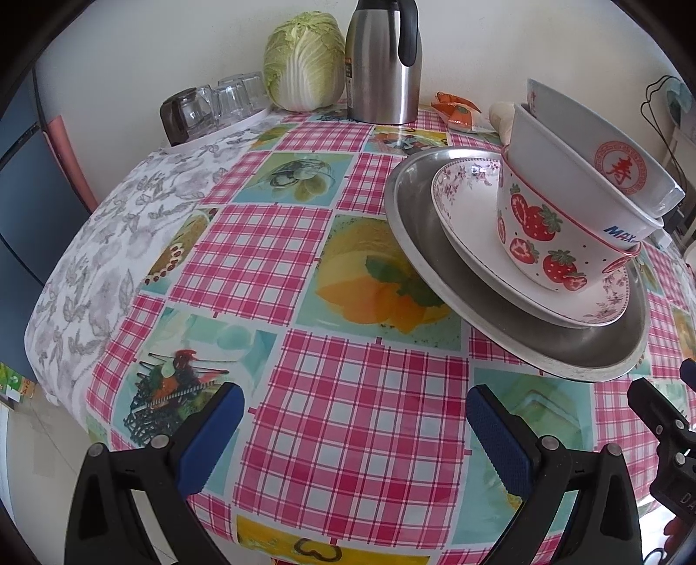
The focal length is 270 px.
depth reading for the strawberry bowl at (540, 235) (inches): 4.5
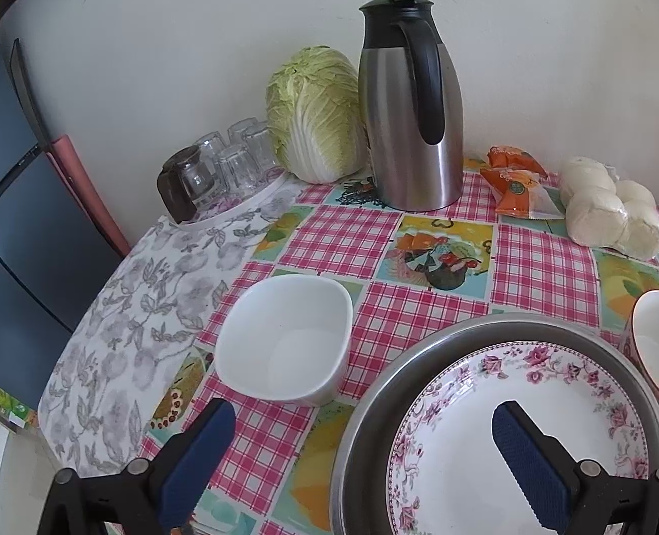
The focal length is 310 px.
depth reading for the cabbage at (313, 117) (inches): 14.8
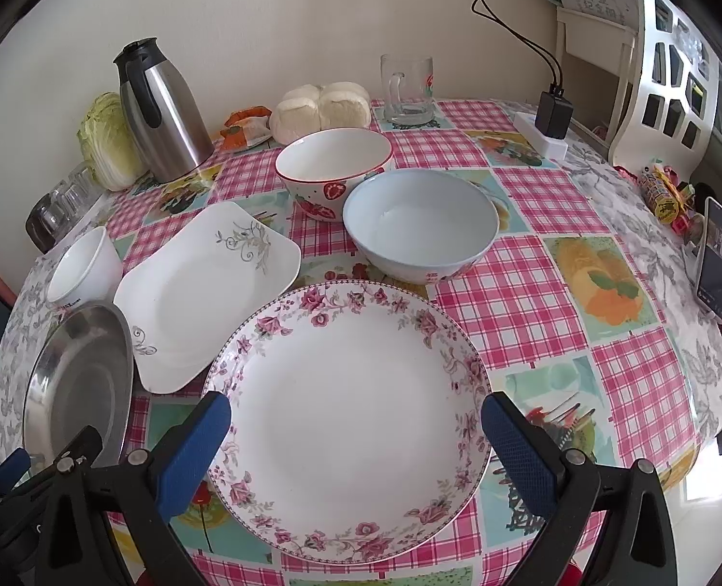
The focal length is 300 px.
depth reading for the round counter at (539, 286) (inches): 8.9
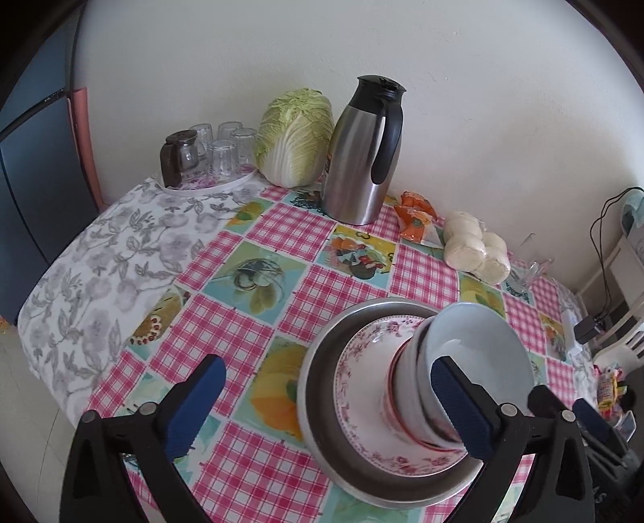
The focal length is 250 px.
depth reading for the checked tablecloth at (258, 322) (inches): 11.8
